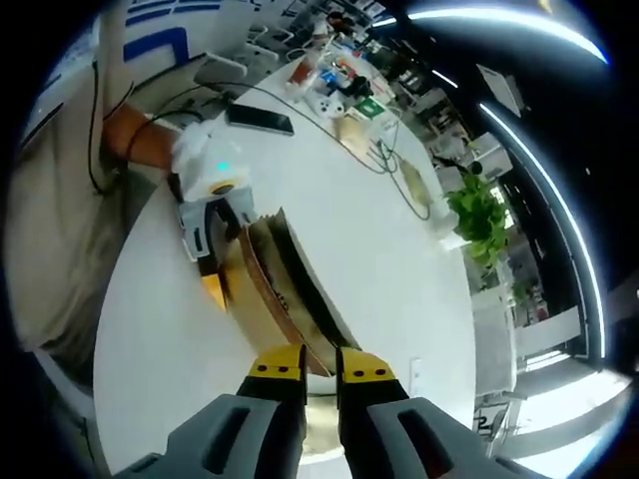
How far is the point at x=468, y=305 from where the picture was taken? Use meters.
0.80m
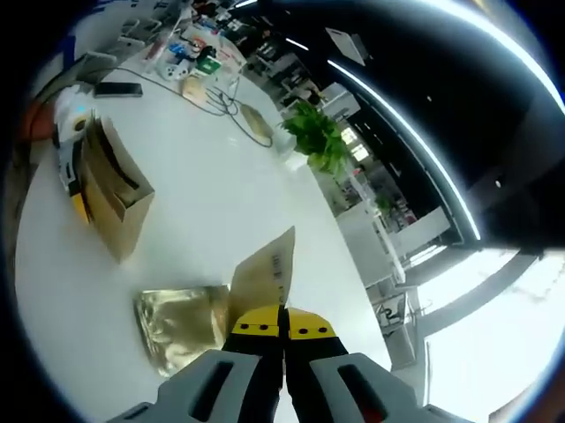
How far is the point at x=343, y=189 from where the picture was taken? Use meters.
3.70m
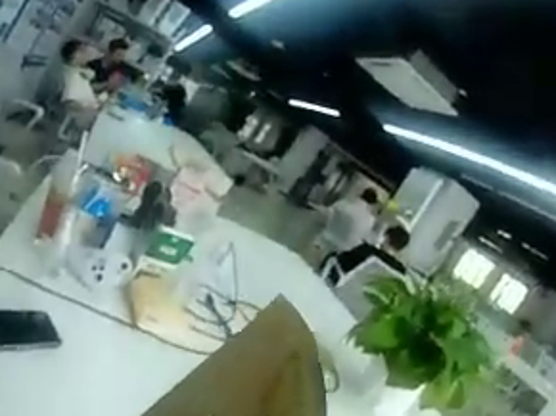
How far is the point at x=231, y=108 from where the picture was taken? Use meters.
6.01m
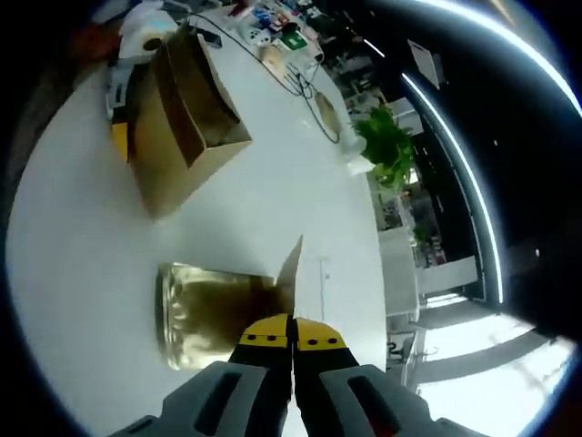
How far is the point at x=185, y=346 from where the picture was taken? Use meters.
0.14m
